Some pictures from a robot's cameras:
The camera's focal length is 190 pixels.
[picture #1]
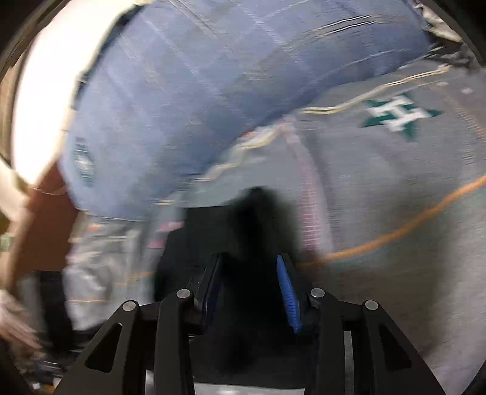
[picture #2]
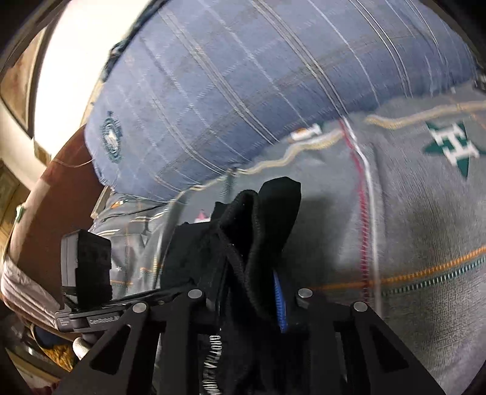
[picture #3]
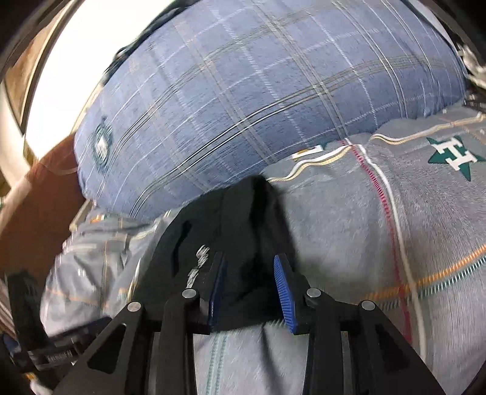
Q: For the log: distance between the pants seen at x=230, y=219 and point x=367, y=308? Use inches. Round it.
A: 6
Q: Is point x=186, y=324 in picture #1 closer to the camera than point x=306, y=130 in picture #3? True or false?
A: true
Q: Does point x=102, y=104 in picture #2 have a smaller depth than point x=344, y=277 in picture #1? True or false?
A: false
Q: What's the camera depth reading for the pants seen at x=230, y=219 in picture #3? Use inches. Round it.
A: 7
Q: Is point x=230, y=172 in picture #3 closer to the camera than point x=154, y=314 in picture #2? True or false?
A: false
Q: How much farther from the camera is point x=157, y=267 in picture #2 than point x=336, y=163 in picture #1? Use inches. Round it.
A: 7
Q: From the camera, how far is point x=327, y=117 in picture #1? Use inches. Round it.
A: 8
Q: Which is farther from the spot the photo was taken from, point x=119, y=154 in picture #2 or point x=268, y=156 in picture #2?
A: point x=119, y=154 in picture #2
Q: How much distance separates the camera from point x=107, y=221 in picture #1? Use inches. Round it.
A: 21
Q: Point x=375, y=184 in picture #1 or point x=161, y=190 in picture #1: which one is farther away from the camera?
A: point x=161, y=190 in picture #1
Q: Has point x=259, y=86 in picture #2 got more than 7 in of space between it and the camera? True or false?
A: true
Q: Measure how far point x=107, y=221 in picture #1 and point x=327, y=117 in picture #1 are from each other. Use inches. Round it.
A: 28
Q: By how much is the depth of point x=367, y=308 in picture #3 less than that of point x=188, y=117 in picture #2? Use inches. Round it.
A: 12
